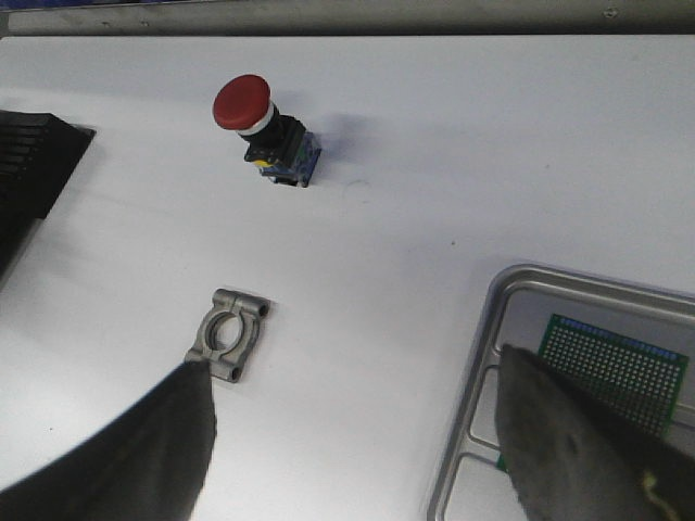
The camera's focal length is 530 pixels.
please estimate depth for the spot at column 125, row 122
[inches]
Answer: Approximately 19.0in.
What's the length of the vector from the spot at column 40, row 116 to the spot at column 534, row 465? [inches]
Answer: Approximately 20.0in.
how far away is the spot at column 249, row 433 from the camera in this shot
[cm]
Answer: Approximately 31.1cm.
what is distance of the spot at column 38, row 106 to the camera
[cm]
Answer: Approximately 55.2cm.
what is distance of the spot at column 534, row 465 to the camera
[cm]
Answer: Approximately 9.6cm.
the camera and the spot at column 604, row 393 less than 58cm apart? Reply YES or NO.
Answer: YES.
